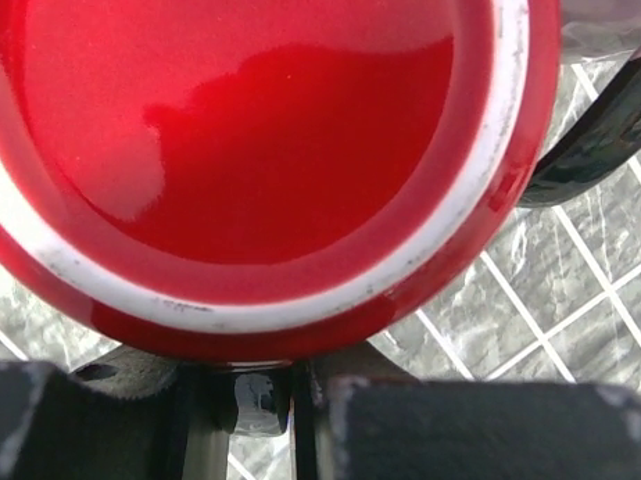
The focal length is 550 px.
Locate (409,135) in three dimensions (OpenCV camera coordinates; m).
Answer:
(0.011, -0.013, 0.069)

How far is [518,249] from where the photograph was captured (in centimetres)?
22.3

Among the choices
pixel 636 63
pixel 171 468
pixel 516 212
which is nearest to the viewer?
pixel 171 468

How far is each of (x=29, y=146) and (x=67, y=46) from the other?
0.014 m

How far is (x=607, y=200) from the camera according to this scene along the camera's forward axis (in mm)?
221

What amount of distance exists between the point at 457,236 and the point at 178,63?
4.1 cm

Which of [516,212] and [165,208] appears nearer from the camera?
[165,208]

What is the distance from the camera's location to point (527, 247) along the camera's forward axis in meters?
0.223

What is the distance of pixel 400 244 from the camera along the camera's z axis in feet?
0.228

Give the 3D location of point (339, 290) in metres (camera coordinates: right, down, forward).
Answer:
(0.002, 0.006, 0.071)

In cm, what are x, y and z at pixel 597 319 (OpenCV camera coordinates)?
(11.6, 3.3, 23.7)

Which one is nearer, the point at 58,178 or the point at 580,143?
the point at 58,178

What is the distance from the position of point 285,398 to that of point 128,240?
0.046 metres

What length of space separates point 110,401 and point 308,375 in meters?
0.037

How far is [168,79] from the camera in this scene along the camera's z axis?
0.066 m

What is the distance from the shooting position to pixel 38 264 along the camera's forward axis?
72 mm

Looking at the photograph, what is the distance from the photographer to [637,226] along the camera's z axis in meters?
0.226

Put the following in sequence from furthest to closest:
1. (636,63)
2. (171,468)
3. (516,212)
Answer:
1. (516,212)
2. (636,63)
3. (171,468)

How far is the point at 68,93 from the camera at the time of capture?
0.224 ft

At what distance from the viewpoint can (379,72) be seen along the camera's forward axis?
2.65 inches

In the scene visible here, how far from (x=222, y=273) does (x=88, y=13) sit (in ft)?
0.123

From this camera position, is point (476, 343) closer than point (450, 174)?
No
